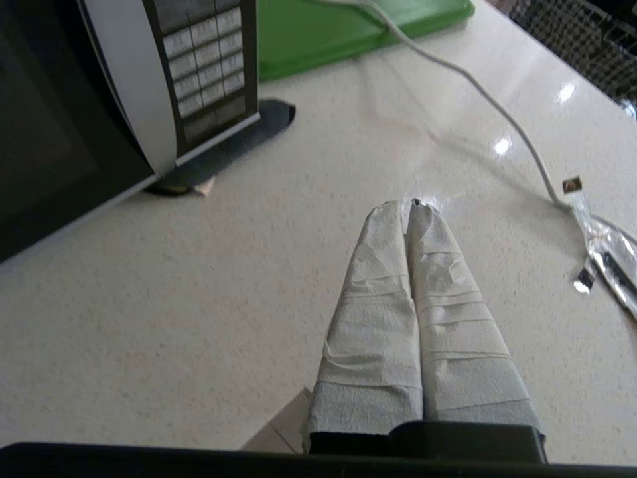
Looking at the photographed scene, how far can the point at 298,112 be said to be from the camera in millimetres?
505

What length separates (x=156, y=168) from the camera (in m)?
0.368

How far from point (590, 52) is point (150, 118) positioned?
42.44 inches

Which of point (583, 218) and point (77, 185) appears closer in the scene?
point (77, 185)

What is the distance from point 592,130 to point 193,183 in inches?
20.82

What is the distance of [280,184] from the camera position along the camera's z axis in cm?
45.4

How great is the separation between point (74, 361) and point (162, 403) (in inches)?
3.04

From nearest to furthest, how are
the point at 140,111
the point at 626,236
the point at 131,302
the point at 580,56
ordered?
1. the point at 140,111
2. the point at 131,302
3. the point at 626,236
4. the point at 580,56

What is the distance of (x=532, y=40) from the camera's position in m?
0.636

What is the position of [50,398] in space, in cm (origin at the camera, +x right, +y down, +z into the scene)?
(-19.9, 12.0, 33.6)

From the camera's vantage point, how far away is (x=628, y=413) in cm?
37.8

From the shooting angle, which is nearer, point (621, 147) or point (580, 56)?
point (621, 147)

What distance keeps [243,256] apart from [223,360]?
97mm

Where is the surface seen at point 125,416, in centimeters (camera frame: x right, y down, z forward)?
(-14.5, 13.4, 33.4)

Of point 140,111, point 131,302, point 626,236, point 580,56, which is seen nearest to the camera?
point 140,111

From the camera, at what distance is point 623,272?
0.449m

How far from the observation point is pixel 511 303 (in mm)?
419

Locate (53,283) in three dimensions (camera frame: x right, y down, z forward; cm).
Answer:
(-22.2, 3.7, 37.8)

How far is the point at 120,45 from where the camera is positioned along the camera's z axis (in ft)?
0.834

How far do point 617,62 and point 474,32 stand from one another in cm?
56.0

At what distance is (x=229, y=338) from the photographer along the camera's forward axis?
1.215 ft

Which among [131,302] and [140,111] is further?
[131,302]

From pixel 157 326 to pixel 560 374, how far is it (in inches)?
14.65
